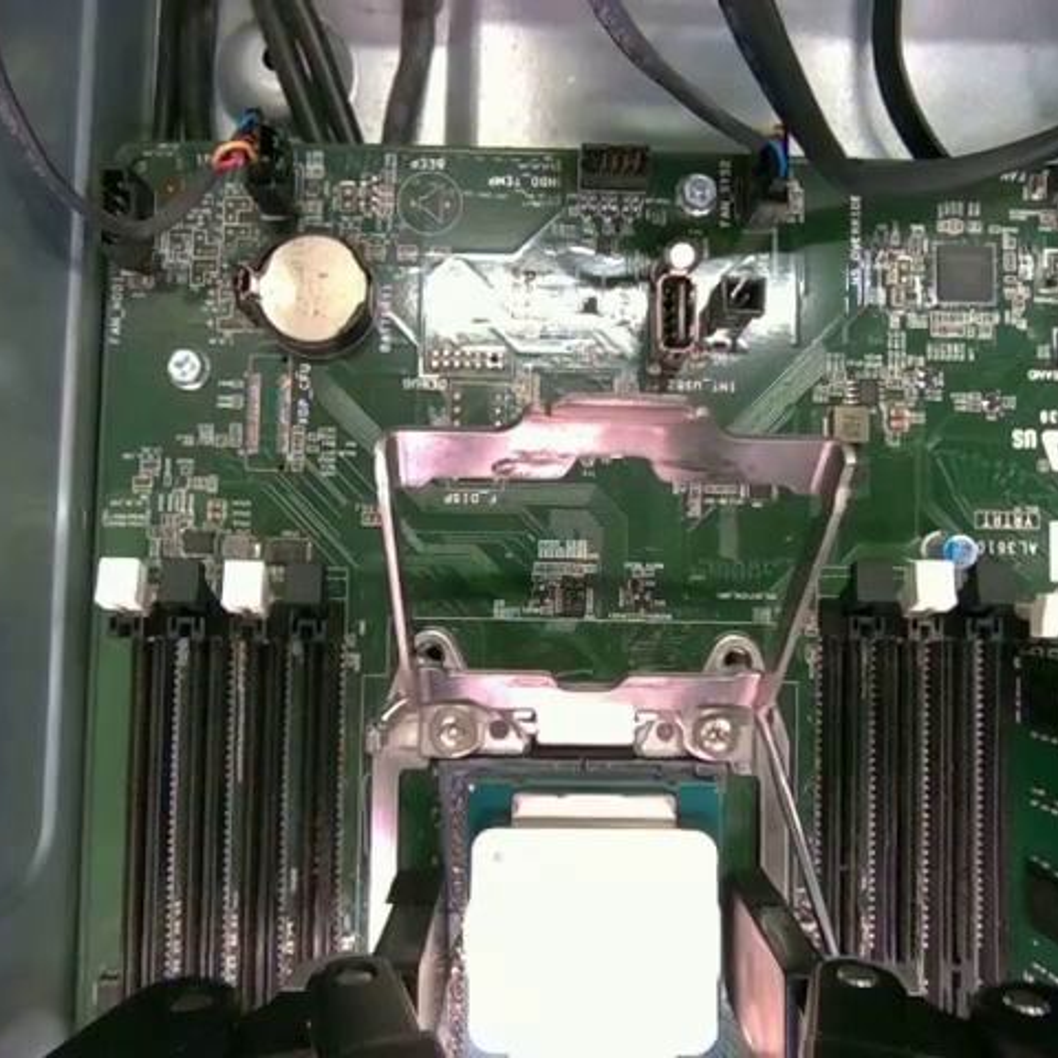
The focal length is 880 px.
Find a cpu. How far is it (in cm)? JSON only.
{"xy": [594, 940], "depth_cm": 13.7}
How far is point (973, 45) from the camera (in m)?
0.18
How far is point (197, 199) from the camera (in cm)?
14.9
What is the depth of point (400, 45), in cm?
18.4
